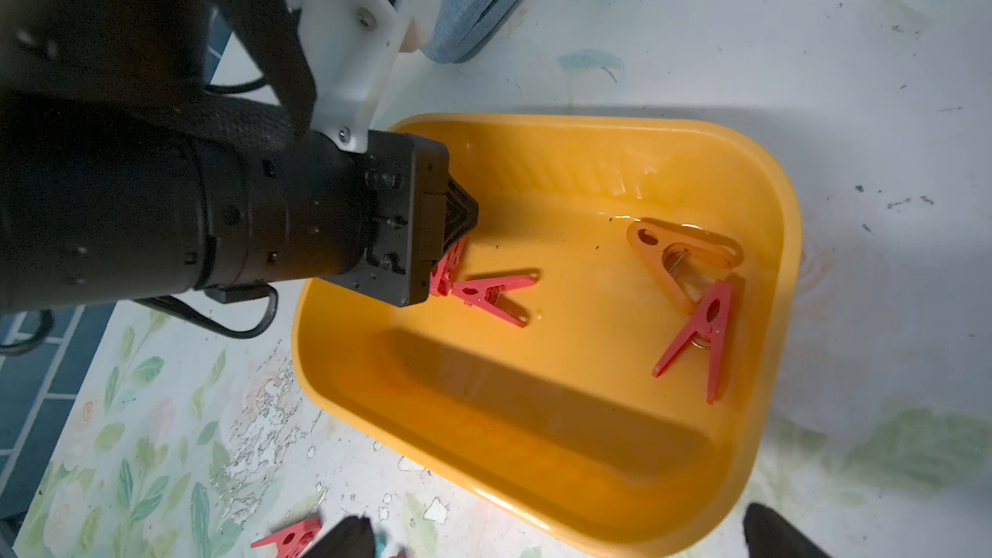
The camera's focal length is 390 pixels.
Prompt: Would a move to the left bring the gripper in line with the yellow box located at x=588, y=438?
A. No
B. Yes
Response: A

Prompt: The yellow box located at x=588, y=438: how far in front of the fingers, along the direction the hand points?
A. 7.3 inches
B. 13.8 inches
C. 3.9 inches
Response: C

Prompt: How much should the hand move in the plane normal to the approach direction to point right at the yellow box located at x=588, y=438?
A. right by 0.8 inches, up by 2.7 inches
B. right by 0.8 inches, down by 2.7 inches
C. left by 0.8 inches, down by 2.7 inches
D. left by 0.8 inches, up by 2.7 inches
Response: B

